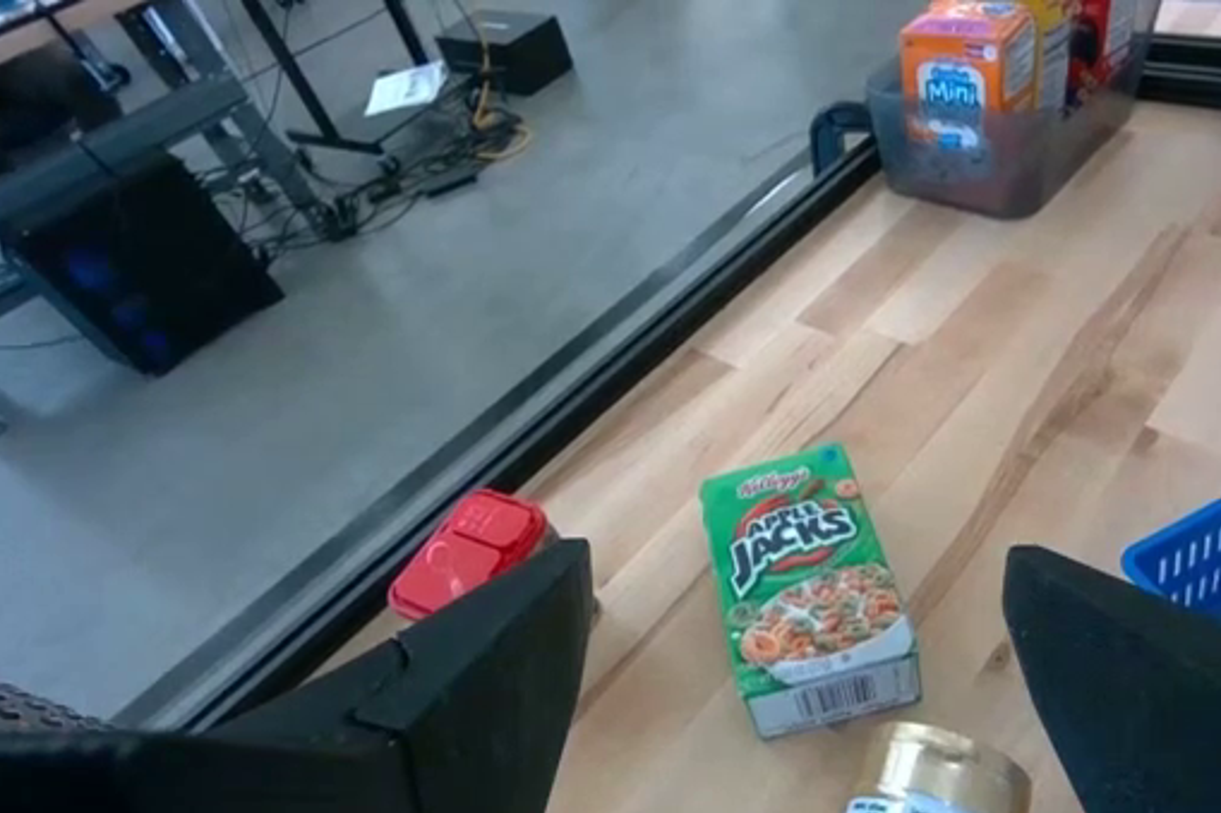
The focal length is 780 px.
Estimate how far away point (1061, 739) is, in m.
0.09
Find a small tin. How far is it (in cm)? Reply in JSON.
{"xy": [939, 807], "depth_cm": 25.2}
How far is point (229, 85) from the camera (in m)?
2.60
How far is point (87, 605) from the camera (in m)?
1.91
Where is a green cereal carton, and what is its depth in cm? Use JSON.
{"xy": [821, 634], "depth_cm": 32.1}
